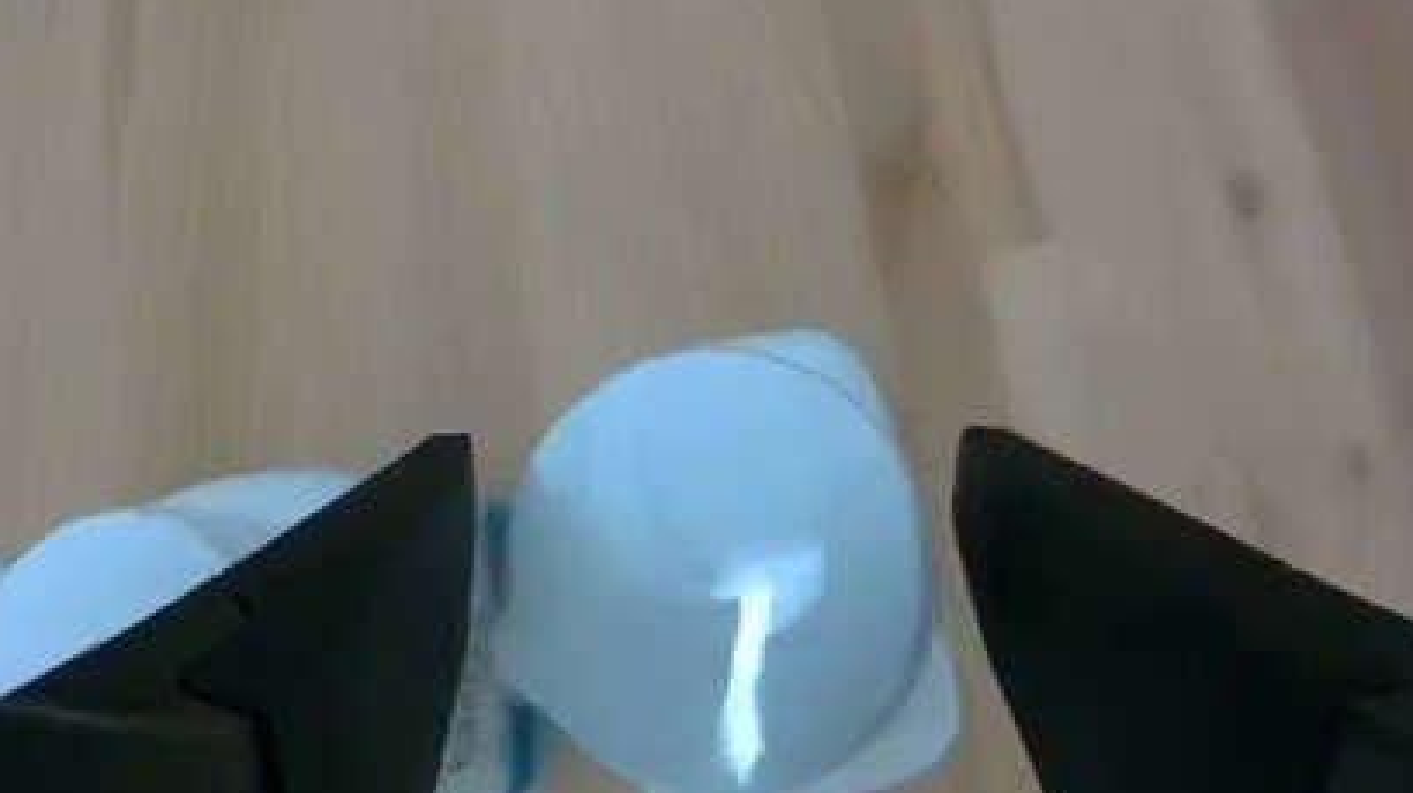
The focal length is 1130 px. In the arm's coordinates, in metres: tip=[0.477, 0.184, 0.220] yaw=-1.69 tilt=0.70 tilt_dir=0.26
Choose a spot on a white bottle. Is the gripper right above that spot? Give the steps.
White bottle: at (725, 562)
Spot straight below the gripper: (714, 485)
Error right in the image ≈ 0.003 m
Error up in the image ≈ -0.008 m
Image right, in the arm's axes = (cos(yaw), sin(yaw)) = (cos(-1.69), sin(-1.69)) = (-0.119, -0.993)
Image up, in the arm's axes = (-sin(yaw), cos(yaw)) = (0.993, -0.119)
Move = error right * image right + error up * image up = 0.003 * (-0.119, -0.993) + (-0.008) * (0.993, -0.119) = (-0.008, -0.002) m
Goal = tip + move = (0.477, 0.184) + (-0.008, -0.002) = (0.469, 0.182) m
Length of the move = sqrt((-0.008)^2 + (-0.002)^2) = 0.008 m
Lined up (within 0.02 m)? 0.008 < 0.02, so yes
